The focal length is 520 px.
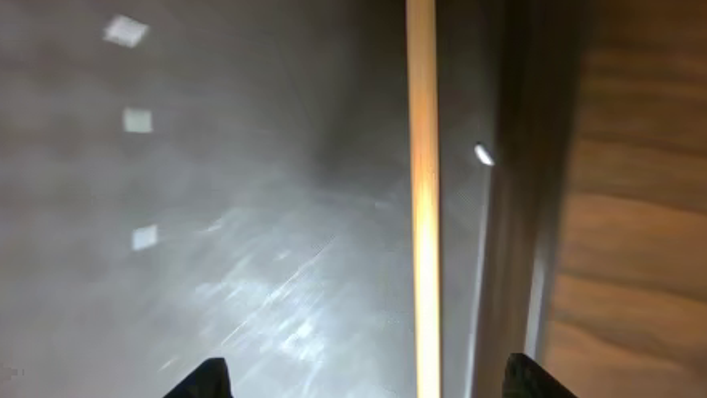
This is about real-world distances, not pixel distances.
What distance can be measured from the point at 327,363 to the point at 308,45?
0.289ft

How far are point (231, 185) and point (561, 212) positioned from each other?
8.7 centimetres

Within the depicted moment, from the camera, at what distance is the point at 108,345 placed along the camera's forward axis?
15.2cm

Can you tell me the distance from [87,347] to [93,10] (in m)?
0.094

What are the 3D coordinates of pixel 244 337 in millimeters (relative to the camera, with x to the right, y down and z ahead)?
(-31, 40, 149)

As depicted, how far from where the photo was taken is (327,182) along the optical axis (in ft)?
0.439

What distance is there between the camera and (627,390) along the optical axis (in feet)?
0.503

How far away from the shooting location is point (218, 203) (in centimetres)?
13.7

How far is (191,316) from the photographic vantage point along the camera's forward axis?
0.148 metres

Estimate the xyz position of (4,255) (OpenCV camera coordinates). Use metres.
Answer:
(-0.096, 0.016, 0.145)

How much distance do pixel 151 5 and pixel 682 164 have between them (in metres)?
0.137

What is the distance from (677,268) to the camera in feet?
0.461

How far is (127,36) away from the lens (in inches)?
4.92

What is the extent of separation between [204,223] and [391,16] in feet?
0.233

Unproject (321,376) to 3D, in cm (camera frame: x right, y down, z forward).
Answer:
(-0.9, 5.2, 15.2)

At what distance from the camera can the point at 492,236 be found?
13.6 cm

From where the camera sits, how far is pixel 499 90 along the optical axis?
0.125 m

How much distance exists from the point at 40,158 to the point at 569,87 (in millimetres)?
135
